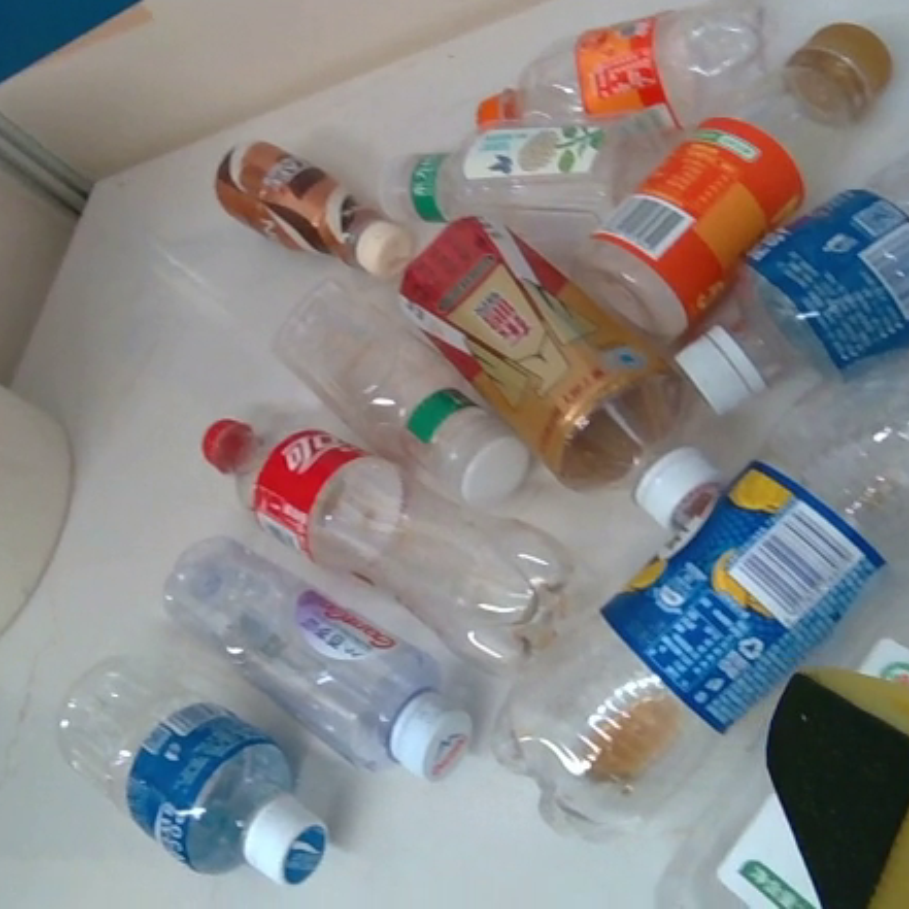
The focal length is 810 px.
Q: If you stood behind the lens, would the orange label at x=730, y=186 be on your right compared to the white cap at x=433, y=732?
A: Yes
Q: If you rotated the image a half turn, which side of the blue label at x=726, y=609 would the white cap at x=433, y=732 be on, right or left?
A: Right
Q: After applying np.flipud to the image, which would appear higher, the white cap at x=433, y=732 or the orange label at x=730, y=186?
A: The white cap
